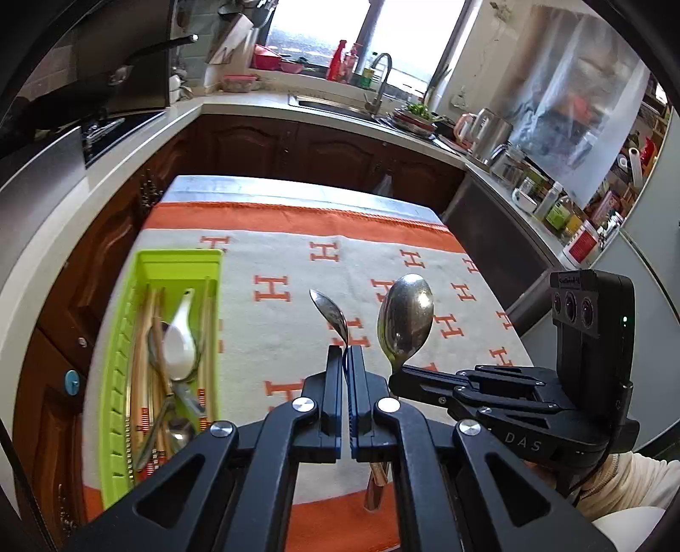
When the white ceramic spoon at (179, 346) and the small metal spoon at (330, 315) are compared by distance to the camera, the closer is the small metal spoon.
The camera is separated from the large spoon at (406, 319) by 15 cm.
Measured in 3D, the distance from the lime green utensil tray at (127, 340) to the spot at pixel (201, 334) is 9 cm.
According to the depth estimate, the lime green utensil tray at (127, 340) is 21 cm from the camera.
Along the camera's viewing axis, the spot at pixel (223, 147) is 76 cm out.
